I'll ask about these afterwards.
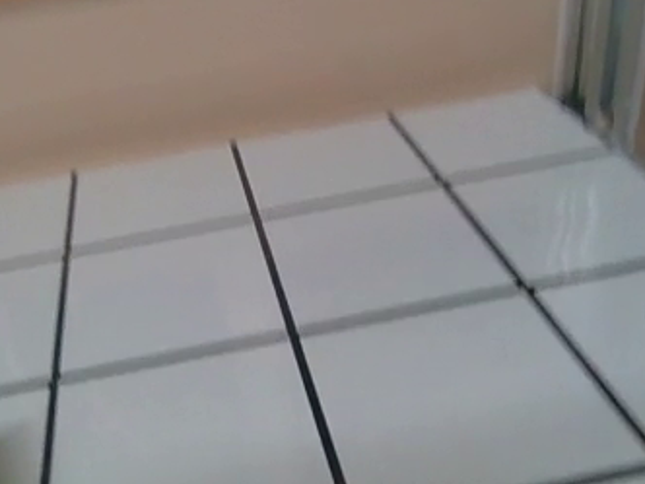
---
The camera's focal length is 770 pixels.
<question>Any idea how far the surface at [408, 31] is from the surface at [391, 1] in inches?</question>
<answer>approximately 0.9 inches</answer>
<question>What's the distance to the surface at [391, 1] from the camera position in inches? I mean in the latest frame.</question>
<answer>approximately 19.4 inches</answer>
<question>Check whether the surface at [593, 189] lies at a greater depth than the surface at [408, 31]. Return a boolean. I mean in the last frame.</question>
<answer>false</answer>
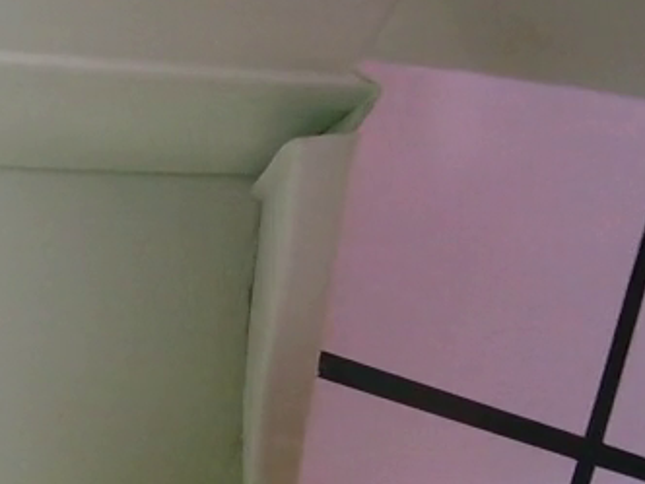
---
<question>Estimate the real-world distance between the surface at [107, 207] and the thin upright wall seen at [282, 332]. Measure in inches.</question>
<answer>approximately 1.2 inches</answer>
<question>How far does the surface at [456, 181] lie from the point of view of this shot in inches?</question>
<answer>approximately 4.8 inches</answer>
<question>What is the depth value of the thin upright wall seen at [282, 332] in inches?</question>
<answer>approximately 3.8 inches</answer>
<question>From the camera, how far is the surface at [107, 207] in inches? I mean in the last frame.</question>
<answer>approximately 4.0 inches</answer>
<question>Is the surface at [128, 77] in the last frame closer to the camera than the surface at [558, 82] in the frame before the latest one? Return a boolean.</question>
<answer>true</answer>
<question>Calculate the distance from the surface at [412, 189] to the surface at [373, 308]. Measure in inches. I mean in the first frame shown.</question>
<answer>approximately 4.1 inches</answer>
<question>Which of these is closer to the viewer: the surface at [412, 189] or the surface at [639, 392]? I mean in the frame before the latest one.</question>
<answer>the surface at [639, 392]</answer>
